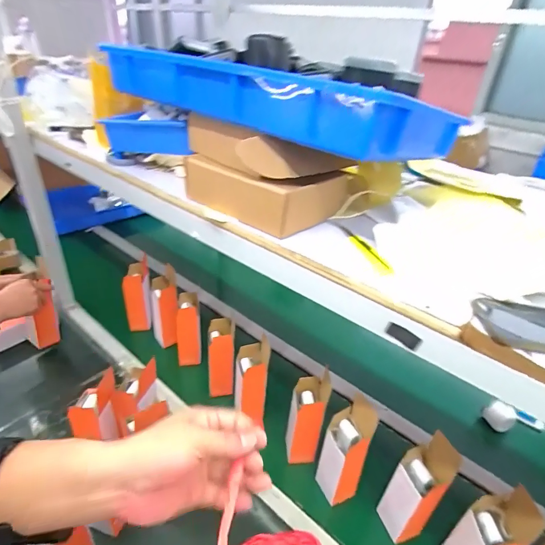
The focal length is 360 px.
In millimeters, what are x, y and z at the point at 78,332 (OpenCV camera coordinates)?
(-562, 173, 1051)

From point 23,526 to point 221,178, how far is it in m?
0.461

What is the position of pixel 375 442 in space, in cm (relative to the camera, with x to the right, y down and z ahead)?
(24.8, 40.8, 86.9)

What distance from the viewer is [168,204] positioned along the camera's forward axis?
64.0 centimetres

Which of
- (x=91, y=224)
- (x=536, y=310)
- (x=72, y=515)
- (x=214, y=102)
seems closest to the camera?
(x=72, y=515)

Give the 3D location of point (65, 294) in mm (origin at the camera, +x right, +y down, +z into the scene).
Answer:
(-657, 70, 1148)

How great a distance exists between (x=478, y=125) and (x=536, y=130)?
1.053ft

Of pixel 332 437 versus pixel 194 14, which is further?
pixel 194 14

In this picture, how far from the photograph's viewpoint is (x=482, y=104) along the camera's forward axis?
2.206m

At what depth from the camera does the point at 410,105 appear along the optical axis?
383 mm

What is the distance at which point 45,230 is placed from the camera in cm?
107.7

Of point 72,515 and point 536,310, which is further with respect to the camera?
point 536,310

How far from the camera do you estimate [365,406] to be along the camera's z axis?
2.272 ft

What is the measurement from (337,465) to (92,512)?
0.490 meters

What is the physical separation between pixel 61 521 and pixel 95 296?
166.1 cm

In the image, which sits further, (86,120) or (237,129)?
(86,120)

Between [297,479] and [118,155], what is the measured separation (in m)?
0.840

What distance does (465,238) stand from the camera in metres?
0.478

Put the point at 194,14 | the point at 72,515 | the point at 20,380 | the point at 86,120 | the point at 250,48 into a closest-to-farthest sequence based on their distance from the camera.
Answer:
the point at 72,515 < the point at 250,48 < the point at 20,380 < the point at 86,120 < the point at 194,14

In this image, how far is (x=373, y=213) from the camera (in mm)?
623

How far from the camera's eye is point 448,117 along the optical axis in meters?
0.499

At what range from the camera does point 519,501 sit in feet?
1.808

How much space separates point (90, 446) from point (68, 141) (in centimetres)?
82.0
